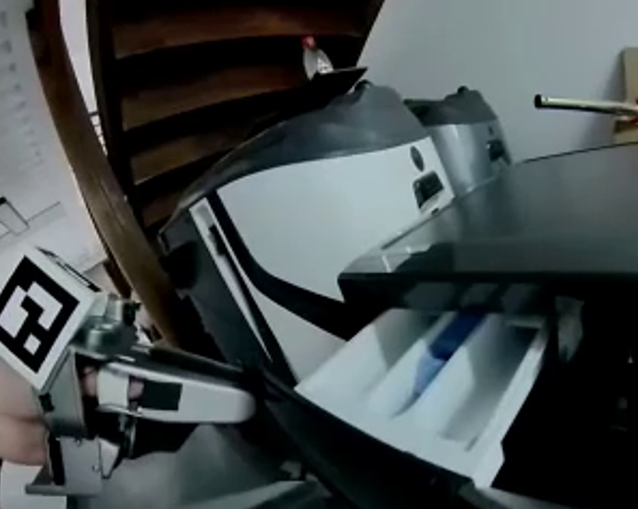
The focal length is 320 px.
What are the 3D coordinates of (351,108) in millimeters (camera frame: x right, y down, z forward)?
(51, -265, 582)

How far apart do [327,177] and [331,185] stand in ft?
0.050

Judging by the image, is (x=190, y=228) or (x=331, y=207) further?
(x=190, y=228)

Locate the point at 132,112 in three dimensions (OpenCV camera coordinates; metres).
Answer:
(-0.735, -0.569, 1.227)

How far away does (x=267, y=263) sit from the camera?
640 mm

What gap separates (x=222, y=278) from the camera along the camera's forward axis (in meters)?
0.747

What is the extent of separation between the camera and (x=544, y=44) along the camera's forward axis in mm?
1127

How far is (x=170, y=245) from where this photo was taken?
843 millimetres

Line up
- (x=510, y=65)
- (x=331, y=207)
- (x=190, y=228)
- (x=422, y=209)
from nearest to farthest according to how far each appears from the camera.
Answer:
(x=331, y=207) → (x=422, y=209) → (x=190, y=228) → (x=510, y=65)

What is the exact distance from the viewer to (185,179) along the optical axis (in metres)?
1.739

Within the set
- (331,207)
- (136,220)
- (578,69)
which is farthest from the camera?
(136,220)

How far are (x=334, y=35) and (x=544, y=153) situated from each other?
116.2 cm

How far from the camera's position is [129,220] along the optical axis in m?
1.451

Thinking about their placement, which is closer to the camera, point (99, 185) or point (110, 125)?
point (110, 125)

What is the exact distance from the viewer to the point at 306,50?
2.745 ft

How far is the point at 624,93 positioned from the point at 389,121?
48.07 inches

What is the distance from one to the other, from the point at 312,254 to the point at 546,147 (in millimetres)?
1389

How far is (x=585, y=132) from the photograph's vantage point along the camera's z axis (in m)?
1.149

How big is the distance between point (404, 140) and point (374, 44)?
1.382 meters

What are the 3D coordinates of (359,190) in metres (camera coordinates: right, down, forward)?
(0.066, -0.109, 0.548)

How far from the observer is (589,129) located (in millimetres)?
1131

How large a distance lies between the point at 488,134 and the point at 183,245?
3.602 feet

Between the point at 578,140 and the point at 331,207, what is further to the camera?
the point at 578,140
